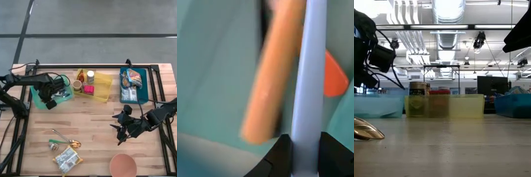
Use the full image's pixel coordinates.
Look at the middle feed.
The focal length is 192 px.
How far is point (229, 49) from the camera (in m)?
0.11
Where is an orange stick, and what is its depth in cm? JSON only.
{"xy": [271, 76], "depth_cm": 11.1}
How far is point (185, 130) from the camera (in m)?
0.15
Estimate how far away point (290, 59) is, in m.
0.11
